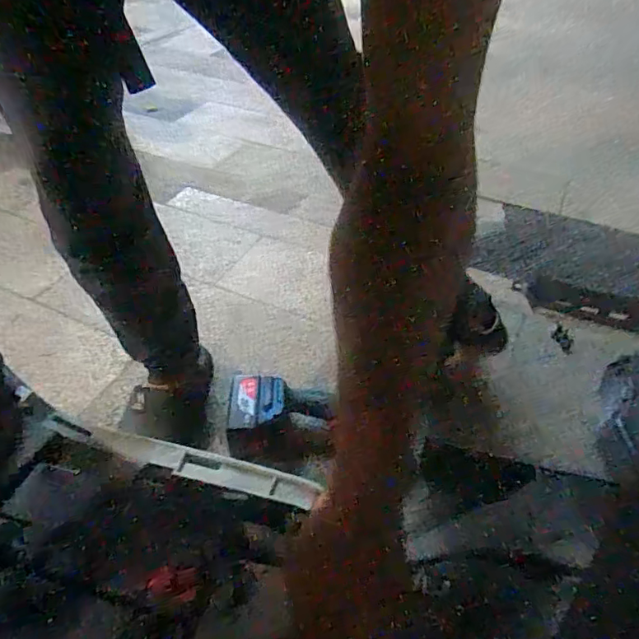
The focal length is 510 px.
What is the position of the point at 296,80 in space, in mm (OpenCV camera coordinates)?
(-29, -296, 629)

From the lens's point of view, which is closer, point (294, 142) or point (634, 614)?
point (634, 614)

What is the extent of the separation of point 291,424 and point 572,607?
1.813 feet

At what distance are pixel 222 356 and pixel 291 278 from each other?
263mm

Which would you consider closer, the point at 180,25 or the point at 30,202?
the point at 30,202

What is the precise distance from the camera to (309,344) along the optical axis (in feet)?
3.060

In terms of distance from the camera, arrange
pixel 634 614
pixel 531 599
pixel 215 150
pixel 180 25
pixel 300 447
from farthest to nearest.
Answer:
pixel 180 25
pixel 215 150
pixel 300 447
pixel 531 599
pixel 634 614

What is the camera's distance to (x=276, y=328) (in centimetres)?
97.1

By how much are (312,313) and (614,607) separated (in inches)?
29.88

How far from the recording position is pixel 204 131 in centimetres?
148.8

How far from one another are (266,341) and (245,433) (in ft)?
0.697

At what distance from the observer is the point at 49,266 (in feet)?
3.427

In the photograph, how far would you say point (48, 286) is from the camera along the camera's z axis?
1028mm

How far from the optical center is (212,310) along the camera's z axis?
3.273ft

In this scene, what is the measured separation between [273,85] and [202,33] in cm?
123.0

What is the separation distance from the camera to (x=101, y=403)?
0.840 m

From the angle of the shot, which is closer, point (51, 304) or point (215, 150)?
point (51, 304)

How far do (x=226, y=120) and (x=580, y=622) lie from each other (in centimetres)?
153.8

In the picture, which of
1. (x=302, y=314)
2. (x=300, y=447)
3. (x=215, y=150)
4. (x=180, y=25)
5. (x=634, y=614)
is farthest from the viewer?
(x=180, y=25)

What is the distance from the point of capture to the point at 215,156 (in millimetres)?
1444

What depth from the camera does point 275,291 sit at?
1044 millimetres

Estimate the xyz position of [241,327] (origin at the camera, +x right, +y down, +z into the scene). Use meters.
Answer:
(-0.147, 0.015, 0.969)

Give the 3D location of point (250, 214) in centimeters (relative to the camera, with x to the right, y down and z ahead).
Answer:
(-16.2, -24.8, 120.6)
